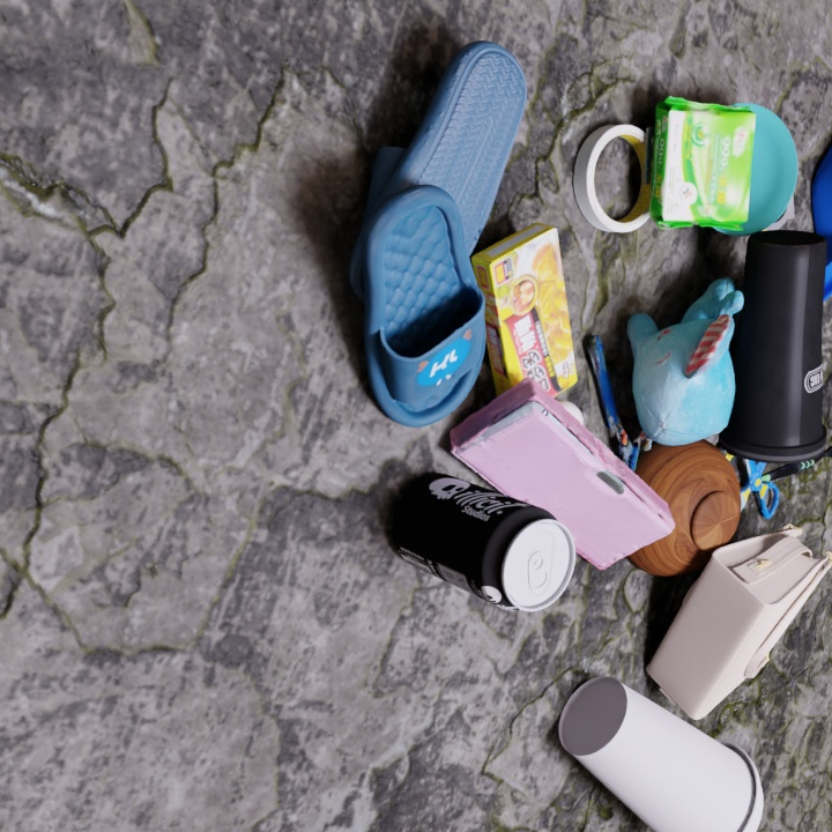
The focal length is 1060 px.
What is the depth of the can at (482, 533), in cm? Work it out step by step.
Edges: (392, 503), (571, 577)
Physical span parallel to the image plane ≈ 15.2 cm
Span in pixels = sqrt((571 - 392)^2 + (577 - 503)^2) = 194 px
Distance from the camera = focal length * physical span / span in pixels = 1060 * 15.2 / 194 = 83.1 cm
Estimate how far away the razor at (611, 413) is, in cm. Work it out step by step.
Edges: (586, 337), (634, 468)
Physical span parallel to the image plane ≈ 13.1 cm
Span in pixels = sqrt((634 - 586)^2 + (468 - 337)^2) = 140 px
Distance from the camera = focal length * physical span / span in pixels = 1060 * 13.1 / 140 = 99.2 cm
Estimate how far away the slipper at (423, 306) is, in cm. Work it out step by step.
Edges: (417, 186), (429, 425)
Physical span parallel to the image plane ≈ 17.7 cm
Span in pixels = sqrt((429 - 417)^2 + (425 - 186)^2) = 239 px
Distance from the camera = focal length * physical span / span in pixels = 1060 * 17.7 / 239 = 78.5 cm
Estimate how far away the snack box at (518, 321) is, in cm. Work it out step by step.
Edges: (533, 223), (557, 398)
Physical span parallel to the image plane ≈ 14.7 cm
Span in pixels = sqrt((557 - 533)^2 + (398 - 223)^2) = 177 px
Distance from the camera = focal length * physical span / span in pixels = 1060 * 14.7 / 177 = 88.0 cm
